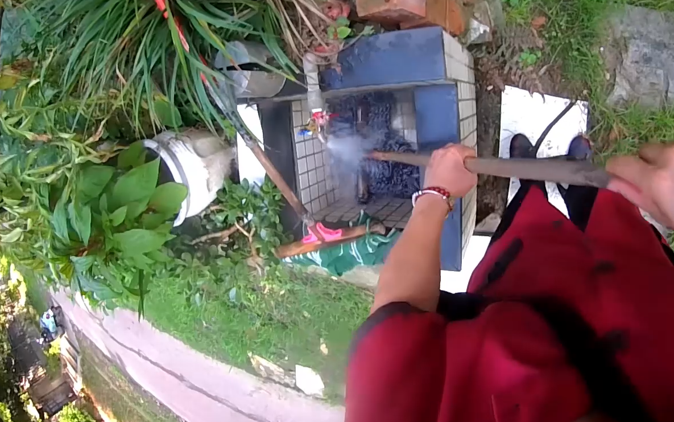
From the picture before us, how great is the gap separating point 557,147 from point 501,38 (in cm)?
49.8

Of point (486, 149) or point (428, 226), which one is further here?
point (486, 149)

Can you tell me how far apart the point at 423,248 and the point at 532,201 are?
0.284 metres

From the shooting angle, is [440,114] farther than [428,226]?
Yes

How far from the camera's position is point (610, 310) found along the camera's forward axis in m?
0.193

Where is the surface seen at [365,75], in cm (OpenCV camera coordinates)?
(6.1, -29.9, 73.3)

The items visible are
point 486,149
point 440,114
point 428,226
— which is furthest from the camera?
point 486,149

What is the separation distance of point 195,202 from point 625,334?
1.072 metres

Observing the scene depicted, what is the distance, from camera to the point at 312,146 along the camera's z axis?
3.981ft

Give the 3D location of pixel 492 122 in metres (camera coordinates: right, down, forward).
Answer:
(0.582, -0.326, 1.189)

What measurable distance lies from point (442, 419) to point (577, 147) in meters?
1.325

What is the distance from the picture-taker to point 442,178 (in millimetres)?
509

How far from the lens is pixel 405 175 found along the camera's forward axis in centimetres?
126.5

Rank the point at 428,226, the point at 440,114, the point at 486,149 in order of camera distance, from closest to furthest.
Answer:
the point at 428,226, the point at 440,114, the point at 486,149

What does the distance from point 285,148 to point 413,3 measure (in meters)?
0.635

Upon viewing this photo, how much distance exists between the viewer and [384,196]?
4.203ft

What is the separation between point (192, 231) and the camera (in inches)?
46.07

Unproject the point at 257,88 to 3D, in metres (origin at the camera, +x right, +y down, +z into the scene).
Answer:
(-0.189, -0.282, 0.768)

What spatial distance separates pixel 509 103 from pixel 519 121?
80mm

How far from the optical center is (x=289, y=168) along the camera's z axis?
113.7cm

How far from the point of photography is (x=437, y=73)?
659 mm

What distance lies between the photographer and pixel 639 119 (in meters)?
0.969
